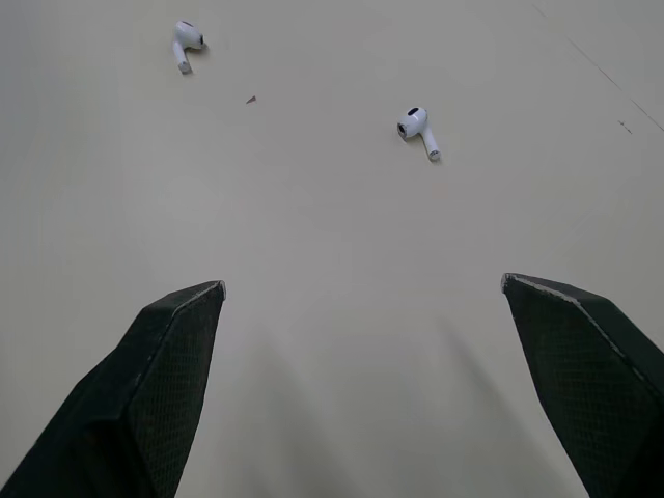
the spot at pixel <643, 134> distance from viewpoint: 22.7 centimetres
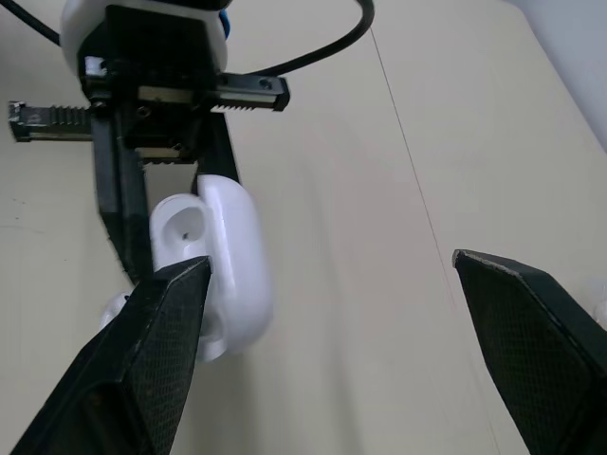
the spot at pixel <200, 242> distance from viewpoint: 11.3 centimetres
